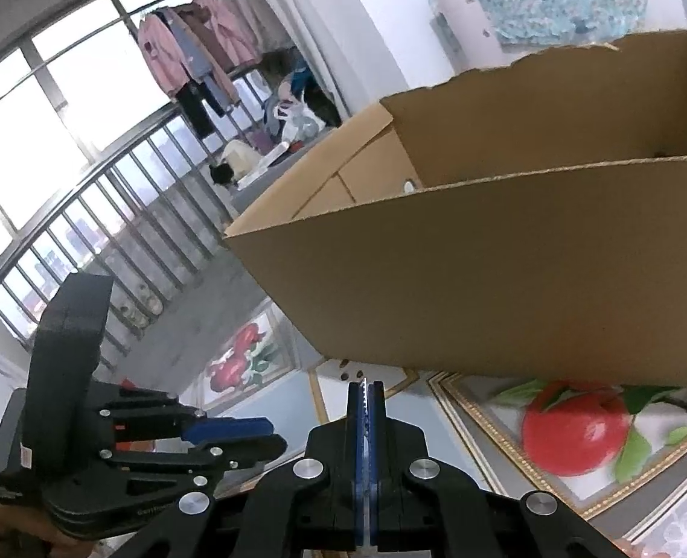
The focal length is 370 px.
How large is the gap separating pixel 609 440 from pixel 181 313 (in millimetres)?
2061

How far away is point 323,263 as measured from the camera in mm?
160

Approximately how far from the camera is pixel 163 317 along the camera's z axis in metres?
2.056

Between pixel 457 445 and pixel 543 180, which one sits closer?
pixel 543 180

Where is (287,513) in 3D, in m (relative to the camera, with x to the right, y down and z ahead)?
(-0.011, 0.044, 0.059)

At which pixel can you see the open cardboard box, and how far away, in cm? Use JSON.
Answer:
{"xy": [543, 277], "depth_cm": 10.4}

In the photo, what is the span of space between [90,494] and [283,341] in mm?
197

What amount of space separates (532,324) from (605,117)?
20.3 cm

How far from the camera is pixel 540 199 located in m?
0.086

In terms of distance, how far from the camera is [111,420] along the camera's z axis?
0.536 feet

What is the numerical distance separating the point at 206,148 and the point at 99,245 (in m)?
0.925

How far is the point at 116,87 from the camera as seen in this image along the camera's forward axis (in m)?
1.832

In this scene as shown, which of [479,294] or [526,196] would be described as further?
[479,294]

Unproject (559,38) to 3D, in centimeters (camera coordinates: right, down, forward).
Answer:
(99.5, -118.1, 126.9)

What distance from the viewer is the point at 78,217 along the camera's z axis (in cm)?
181.7

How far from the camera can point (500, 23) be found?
1.405m

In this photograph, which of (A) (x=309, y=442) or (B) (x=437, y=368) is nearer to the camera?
(A) (x=309, y=442)

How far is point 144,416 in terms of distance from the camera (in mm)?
179
